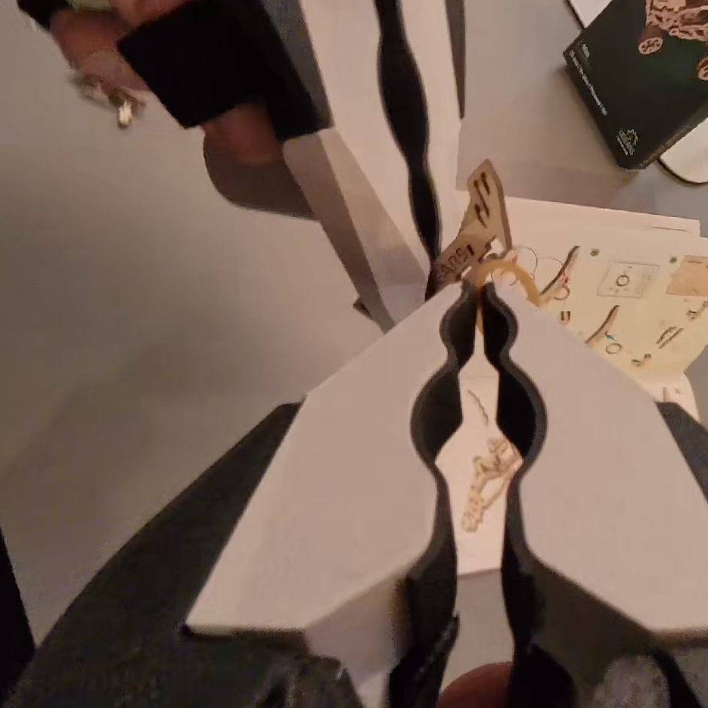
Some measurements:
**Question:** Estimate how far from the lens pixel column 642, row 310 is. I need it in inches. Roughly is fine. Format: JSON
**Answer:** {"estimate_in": 11}

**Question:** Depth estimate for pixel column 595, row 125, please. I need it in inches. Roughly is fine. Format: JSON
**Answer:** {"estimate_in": 15}

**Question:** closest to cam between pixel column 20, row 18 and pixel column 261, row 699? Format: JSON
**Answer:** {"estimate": "pixel column 261, row 699"}

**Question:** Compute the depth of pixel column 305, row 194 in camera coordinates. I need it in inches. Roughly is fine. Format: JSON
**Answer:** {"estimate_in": 6}

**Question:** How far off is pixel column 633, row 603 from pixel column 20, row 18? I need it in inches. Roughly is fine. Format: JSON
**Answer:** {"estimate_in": 14}

